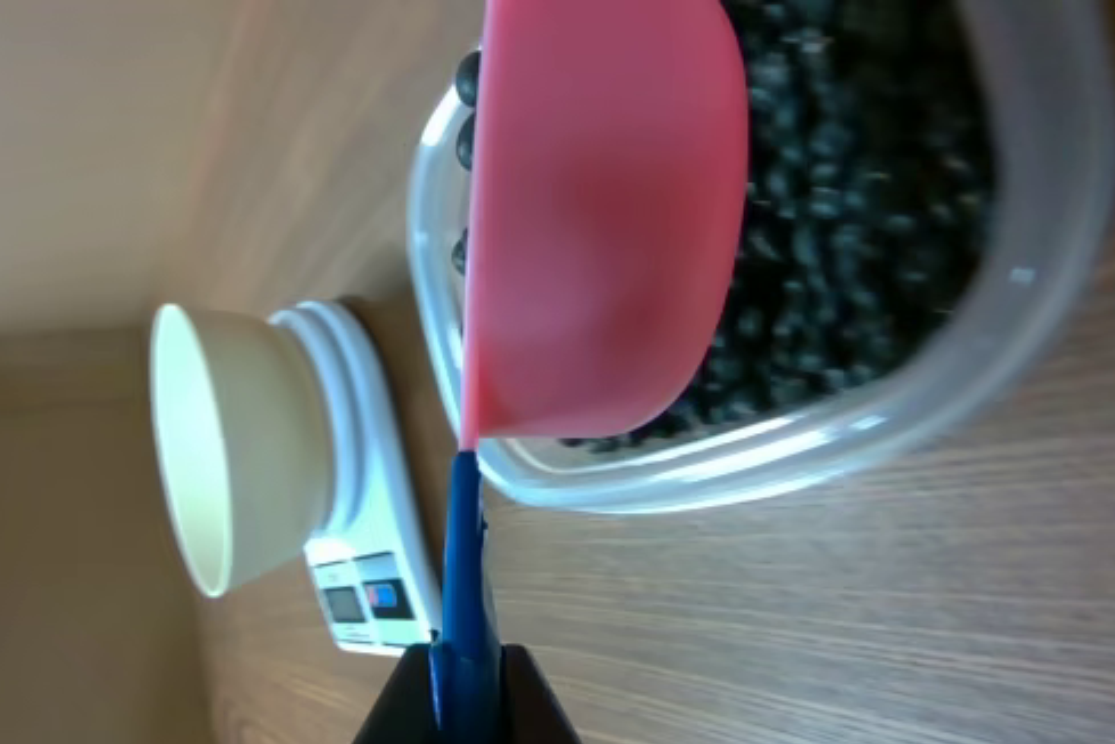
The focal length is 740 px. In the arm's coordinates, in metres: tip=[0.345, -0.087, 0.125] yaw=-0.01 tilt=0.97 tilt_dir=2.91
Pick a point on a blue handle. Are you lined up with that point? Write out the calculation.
Blue handle: pixel (466, 649)
Where the gripper would land if lowered vertically: (959, 479)
Gap right in the image ≈ 0.011 m (measured in the arm's xy plane; from this camera angle, the point appears left of the landing spot)
Gap up in the image ≈ 0.013 m (measured in the arm's xy plane; from this camera angle, the point appears below the landing spot)
Image right, in the arm's axes = (cos(yaw), sin(yaw)) = (cos(-0.01), sin(-0.01)) = (1.000, -0.010)
Image up, in the arm's axes = (-sin(yaw), cos(yaw)) = (0.010, 1.000)
Move = gap right · image right + gap up · image up = 0.011 · (1.000, -0.010) + 0.013 · (0.010, 1.000) = (0.011, 0.013) m
Goal = tip + move = (0.345, -0.087) + (0.011, 0.013) = (0.356, -0.074) m
Length of the move = √(0.011² + 0.013²) = 0.017 m
Lined up (within 0.02 m)? 0.017 < 0.02, so yes
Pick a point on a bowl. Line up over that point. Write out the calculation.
Bowl: pixel (1038, 42)
Where the gripper would land if lowered vertically: (959, 479)
Gap right in the image ≈ 0.023 m
Gap up in the image ≈ 0.081 m
Image right, in the arm's axes = (cos(yaw), sin(yaw)) = (cos(-0.01), sin(-0.01)) = (1.000, -0.010)
Image up, in the arm's axes = (-sin(yaw), cos(yaw)) = (0.010, 1.000)
Move = gap right · image right + gap up · image up = 0.023 · (1.000, -0.010) + 0.081 · (0.010, 1.000) = (0.024, 0.081) m
Goal = tip + move = (0.345, -0.087) + (0.024, 0.081) = (0.369, -0.006) m
Length of the move = √(0.024² + 0.081²) = 0.084 m
Lined up to begin with (within 0.02 m)? 0.084 ≥ 0.02, so no
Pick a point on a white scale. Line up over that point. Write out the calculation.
White scale: pixel (375, 583)
Where the gripper would land if lowered vertically: (959, 479)
Gap right in the image ≈ -0.283 m
Gap up in the image ≈ -0.145 m
Image right, in the arm's axes = (cos(yaw), sin(yaw)) = (cos(-0.01), sin(-0.01)) = (1.000, -0.010)
Image up, in the arm's axes = (-sin(yaw), cos(yaw)) = (0.010, 1.000)
Move = gap right · image right + gap up · image up = -0.283 · (1.000, -0.010) + (-0.145) · (0.010, 1.000) = (-0.284, -0.142) m
Goal = tip + move = (0.345, -0.087) + (-0.284, -0.142) = (0.061, -0.229) m
Length of the move = √((-0.284)² + (-0.142)²) = 0.318 m
Lined up to begin with (within 0.02 m)? 0.318 ≥ 0.02, so no
